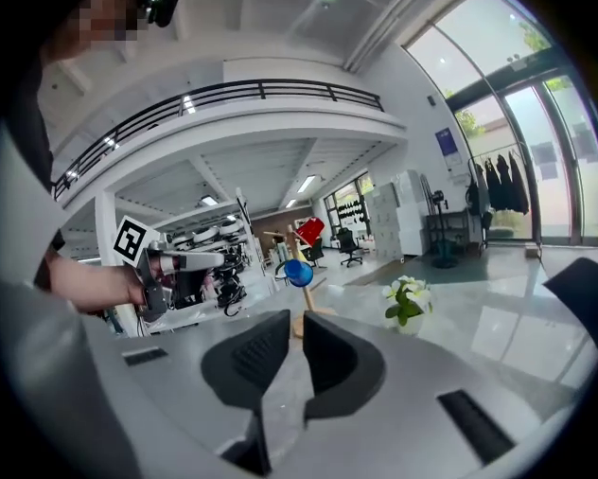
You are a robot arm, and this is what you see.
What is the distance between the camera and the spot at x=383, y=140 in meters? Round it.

2.3

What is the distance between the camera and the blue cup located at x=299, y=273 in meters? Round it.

0.3

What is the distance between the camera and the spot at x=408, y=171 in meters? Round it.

2.3

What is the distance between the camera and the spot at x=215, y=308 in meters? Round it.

1.6

